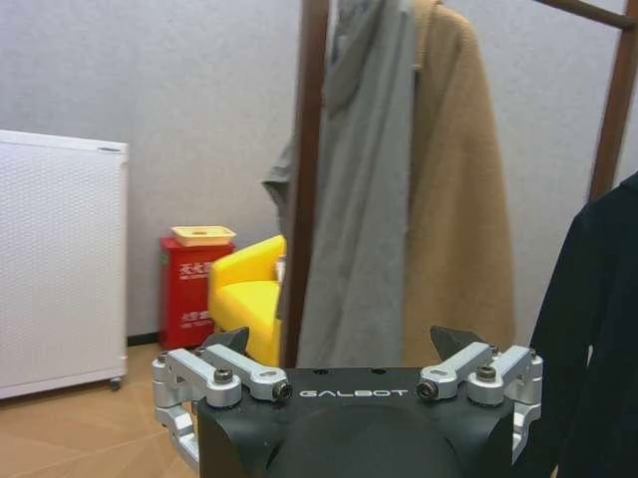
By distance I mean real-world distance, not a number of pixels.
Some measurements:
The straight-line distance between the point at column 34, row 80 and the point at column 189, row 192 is 77 cm.
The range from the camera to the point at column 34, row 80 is 158 cm.
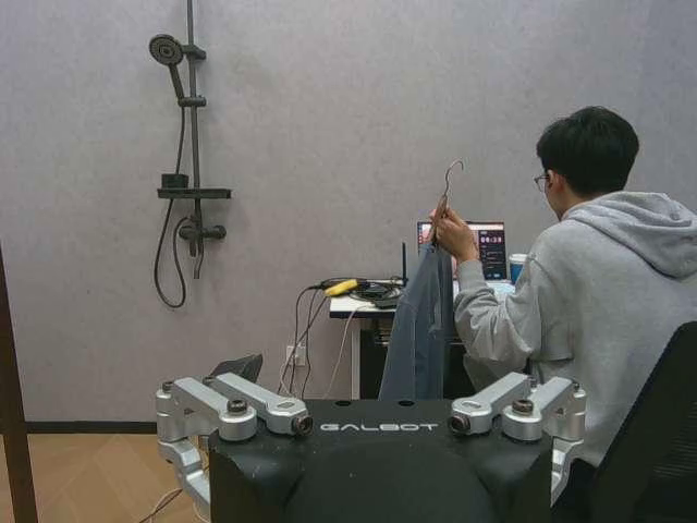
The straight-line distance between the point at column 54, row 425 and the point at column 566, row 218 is 225 cm.
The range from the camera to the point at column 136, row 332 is 188 cm.
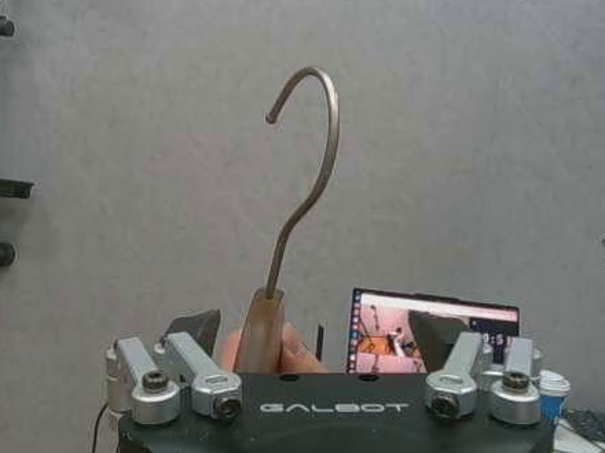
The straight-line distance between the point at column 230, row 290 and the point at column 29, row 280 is 47 cm.
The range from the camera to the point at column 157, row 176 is 125 cm.
